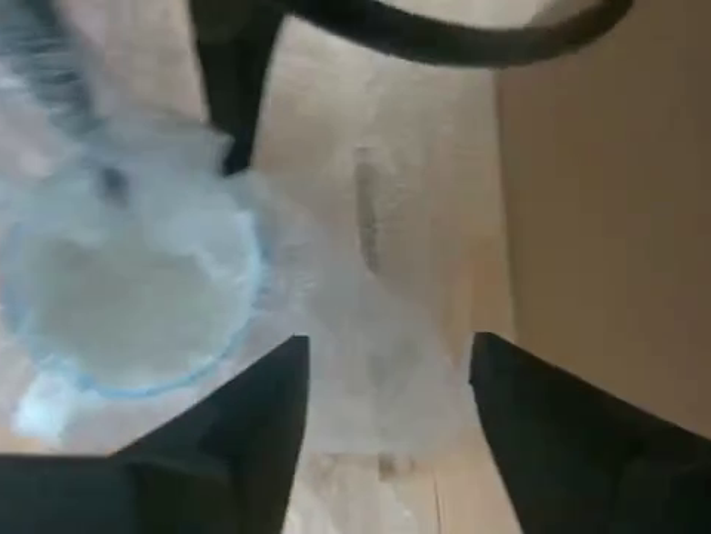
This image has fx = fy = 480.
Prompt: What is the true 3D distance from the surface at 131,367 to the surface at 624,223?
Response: Approximately 10.0 inches.

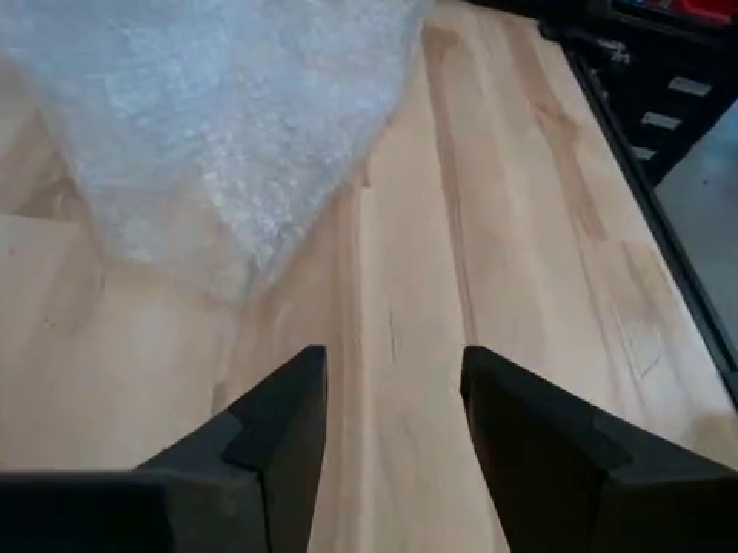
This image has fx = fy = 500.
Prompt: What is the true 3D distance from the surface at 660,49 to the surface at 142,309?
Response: Approximately 20.4 inches.

